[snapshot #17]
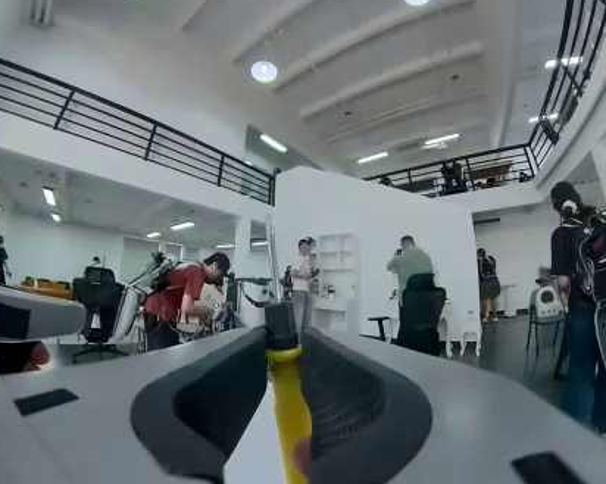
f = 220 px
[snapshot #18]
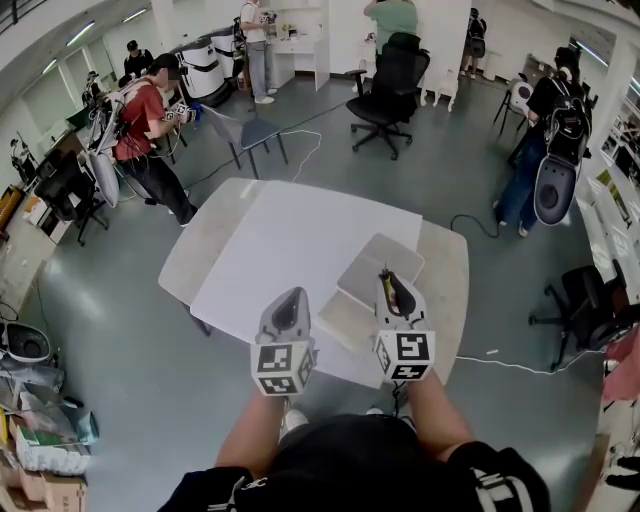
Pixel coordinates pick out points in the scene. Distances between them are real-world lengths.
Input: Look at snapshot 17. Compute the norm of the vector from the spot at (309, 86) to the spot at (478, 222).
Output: approximately 17.8ft
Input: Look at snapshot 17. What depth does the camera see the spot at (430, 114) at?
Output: approximately 18.8ft
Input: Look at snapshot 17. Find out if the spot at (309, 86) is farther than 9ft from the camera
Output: yes
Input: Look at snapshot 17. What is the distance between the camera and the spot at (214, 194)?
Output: approximately 12.4ft
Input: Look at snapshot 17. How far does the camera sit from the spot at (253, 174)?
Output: approximately 17.2ft
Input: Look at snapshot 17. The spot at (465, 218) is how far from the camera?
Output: approximately 9.7ft
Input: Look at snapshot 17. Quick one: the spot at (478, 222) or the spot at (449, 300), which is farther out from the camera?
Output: the spot at (478, 222)
